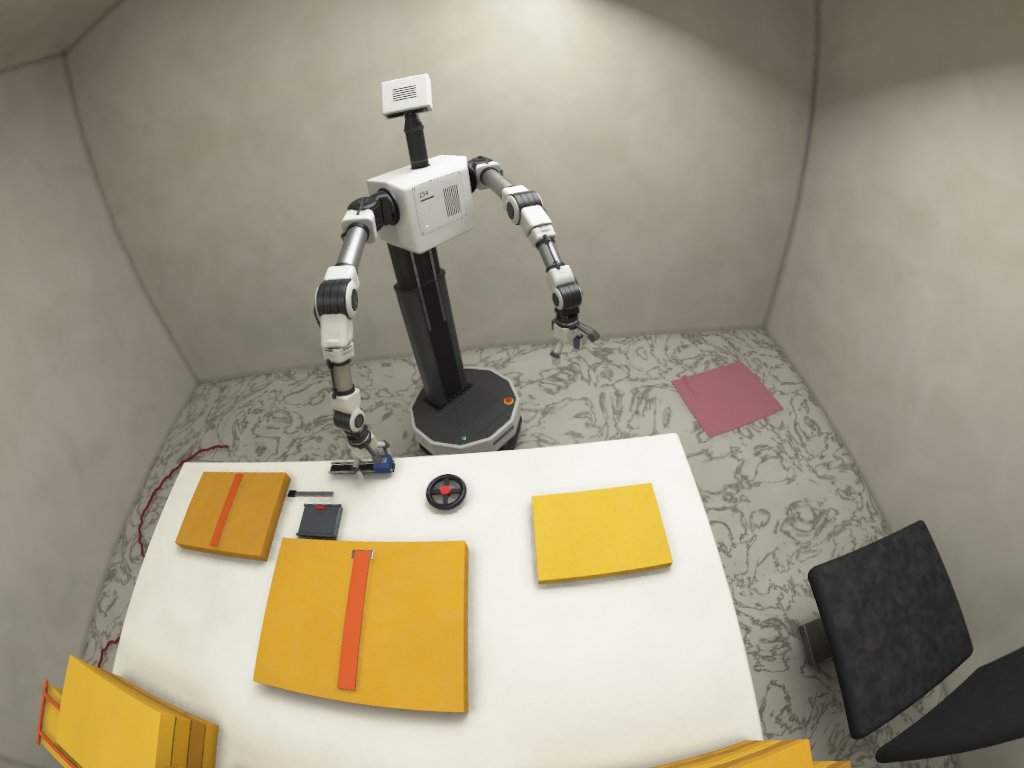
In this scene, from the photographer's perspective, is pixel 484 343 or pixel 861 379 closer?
pixel 861 379

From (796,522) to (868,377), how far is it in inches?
35.37

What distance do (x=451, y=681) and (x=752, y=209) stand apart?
106.91 inches

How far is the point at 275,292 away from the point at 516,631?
247.8cm

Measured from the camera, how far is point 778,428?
1.99 meters

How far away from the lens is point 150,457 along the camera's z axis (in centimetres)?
213.5

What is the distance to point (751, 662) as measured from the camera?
45.26 inches

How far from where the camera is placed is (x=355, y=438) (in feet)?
3.38

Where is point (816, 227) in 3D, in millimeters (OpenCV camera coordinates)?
(1865, -959, 1850)

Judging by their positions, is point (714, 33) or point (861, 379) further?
point (861, 379)

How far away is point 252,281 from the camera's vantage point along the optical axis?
223.6 centimetres

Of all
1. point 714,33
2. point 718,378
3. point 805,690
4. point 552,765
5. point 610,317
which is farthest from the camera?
point 610,317

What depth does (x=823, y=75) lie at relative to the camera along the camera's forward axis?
4.325 ft

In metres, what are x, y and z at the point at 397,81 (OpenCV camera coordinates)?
(-0.349, -0.921, 0.954)

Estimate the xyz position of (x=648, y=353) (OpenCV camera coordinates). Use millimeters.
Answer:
(902, -202, 2561)

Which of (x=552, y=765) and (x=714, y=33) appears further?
(x=714, y=33)

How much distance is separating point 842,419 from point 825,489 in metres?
0.49

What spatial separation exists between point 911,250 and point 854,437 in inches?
43.38

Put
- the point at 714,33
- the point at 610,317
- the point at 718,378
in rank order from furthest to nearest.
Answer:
the point at 610,317 → the point at 718,378 → the point at 714,33

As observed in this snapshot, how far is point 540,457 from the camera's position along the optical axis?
116.6 cm

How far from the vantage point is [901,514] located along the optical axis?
51.16 inches

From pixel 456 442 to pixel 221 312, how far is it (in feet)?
6.82

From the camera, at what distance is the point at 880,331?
1467 millimetres
